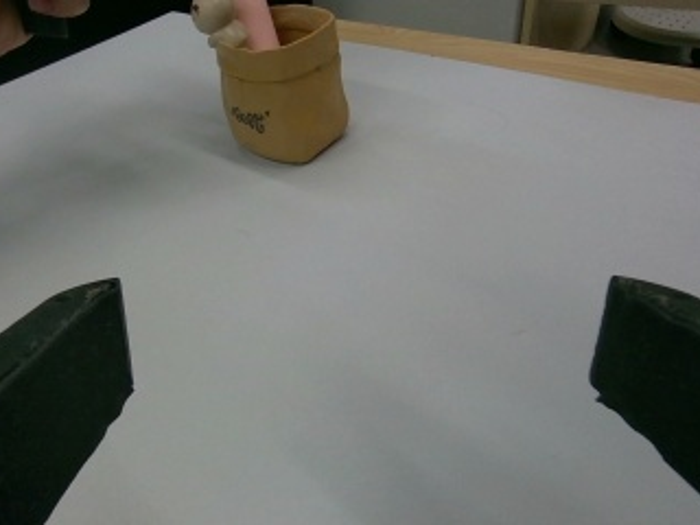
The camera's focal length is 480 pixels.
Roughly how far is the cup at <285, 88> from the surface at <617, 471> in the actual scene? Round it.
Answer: Straight-line distance, the cup at <285, 88> to the surface at <617, 471>: 9 in.
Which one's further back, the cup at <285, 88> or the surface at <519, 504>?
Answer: Between the cup at <285, 88> and the surface at <519, 504>, the one lying at greater depth is the cup at <285, 88>.
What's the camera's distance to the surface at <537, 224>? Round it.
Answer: The z-distance from the camera to the surface at <537, 224> is 10 in.
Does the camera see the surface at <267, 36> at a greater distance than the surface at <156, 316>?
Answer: Yes.
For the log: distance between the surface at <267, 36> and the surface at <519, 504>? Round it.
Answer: The vector from the surface at <267, 36> to the surface at <519, 504> has a length of 10 in.
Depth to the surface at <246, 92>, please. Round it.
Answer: Judging by eye, the surface at <246, 92> is 11 in from the camera.
